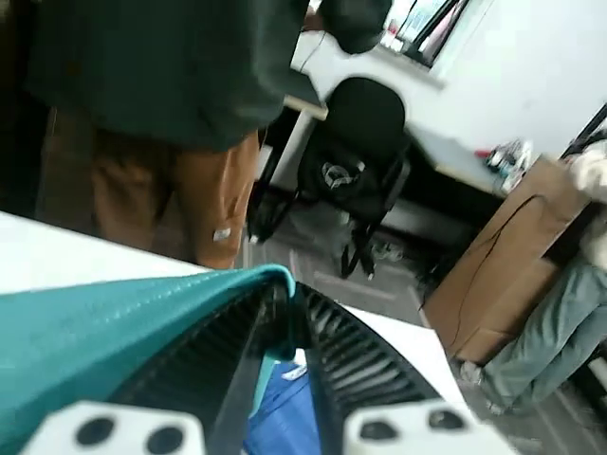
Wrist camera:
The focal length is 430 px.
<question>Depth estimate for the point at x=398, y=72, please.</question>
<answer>193 centimetres</answer>
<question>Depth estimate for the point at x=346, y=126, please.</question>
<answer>187 centimetres</answer>
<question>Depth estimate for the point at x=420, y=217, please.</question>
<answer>222 centimetres</answer>
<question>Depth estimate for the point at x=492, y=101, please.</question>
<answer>205 centimetres</answer>
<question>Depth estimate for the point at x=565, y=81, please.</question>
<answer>204 centimetres</answer>
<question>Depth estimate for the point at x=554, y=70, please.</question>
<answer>200 centimetres</answer>
